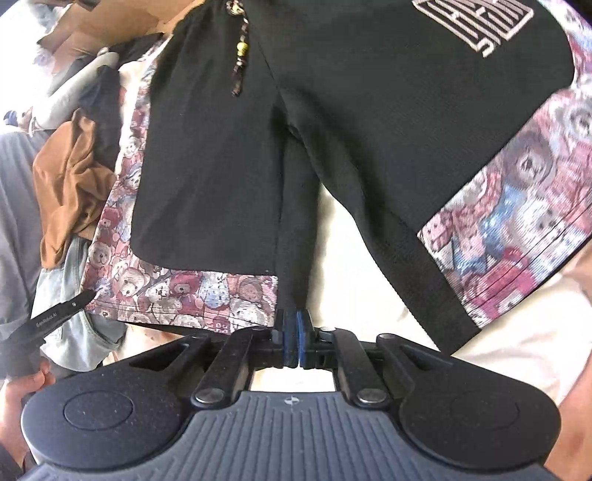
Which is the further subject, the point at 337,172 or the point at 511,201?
the point at 337,172

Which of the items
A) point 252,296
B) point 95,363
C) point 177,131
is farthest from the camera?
point 95,363

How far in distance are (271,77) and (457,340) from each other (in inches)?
10.10

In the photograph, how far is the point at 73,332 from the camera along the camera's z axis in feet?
1.22

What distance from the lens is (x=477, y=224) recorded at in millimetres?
131

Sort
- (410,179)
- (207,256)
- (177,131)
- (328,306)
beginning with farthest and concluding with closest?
(177,131)
(207,256)
(328,306)
(410,179)

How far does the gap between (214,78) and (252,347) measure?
31.2 cm

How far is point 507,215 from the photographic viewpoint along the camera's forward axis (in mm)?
119

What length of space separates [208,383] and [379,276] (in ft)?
0.44

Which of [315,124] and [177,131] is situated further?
[177,131]

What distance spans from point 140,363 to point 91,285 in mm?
355

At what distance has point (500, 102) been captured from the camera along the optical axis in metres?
0.12

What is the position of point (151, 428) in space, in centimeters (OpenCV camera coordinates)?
(-2.8, 3.6, 4.1)

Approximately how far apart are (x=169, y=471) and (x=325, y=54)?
25.8cm

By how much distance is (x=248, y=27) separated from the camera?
0.24 m

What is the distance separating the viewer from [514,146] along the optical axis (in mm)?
115

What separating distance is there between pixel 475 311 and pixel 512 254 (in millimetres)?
38

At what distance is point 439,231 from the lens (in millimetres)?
142

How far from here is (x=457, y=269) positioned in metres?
0.14

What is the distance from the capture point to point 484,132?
12.6cm

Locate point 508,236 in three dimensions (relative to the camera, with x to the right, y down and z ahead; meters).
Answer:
(0.120, -0.008, 0.119)

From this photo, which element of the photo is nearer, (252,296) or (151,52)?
(252,296)

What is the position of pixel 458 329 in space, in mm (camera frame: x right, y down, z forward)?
(90, 43, 127)
